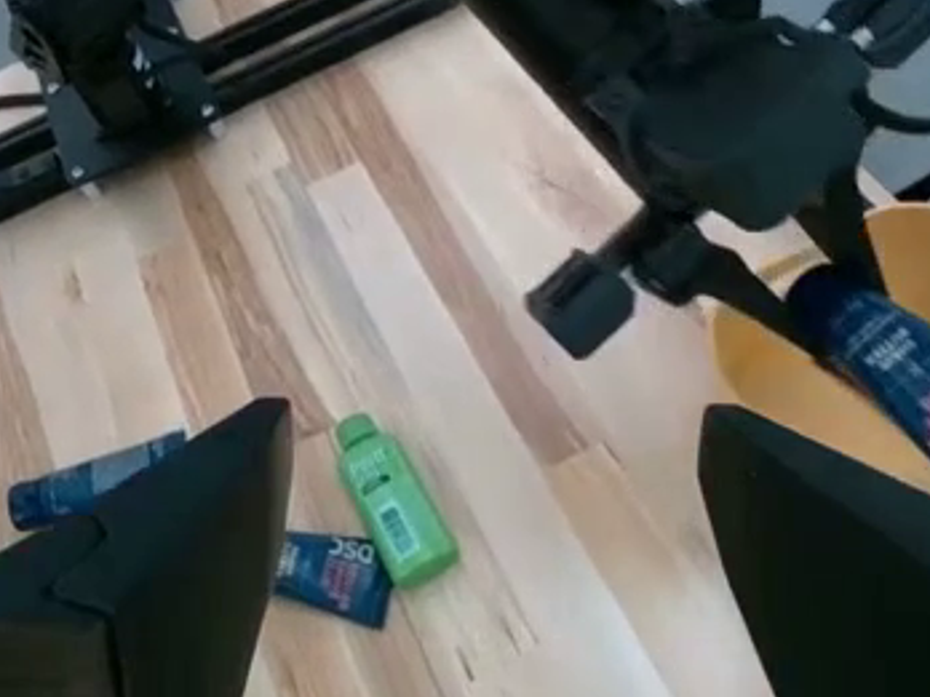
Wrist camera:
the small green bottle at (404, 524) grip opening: 3.5 cm
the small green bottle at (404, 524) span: 10.0 cm
